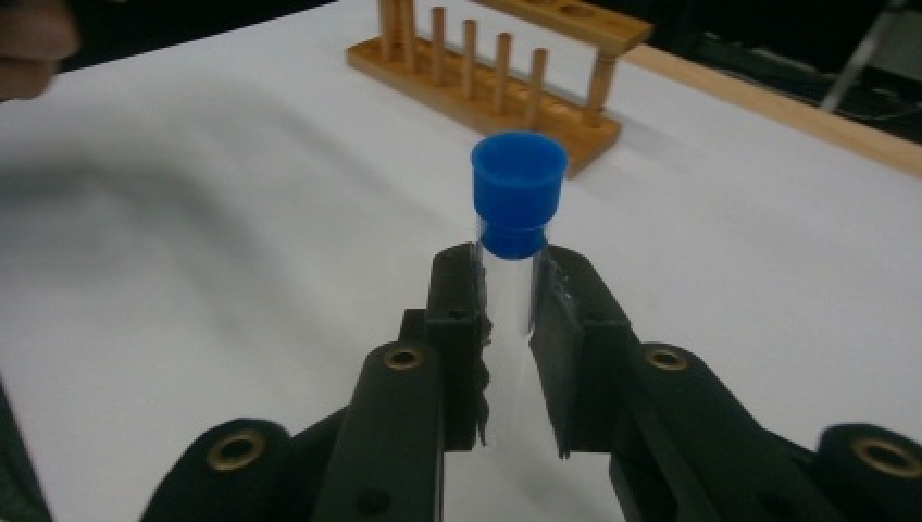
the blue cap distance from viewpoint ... 7 cm.
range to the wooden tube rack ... 32 cm.
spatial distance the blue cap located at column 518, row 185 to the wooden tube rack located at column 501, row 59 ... 28 cm.
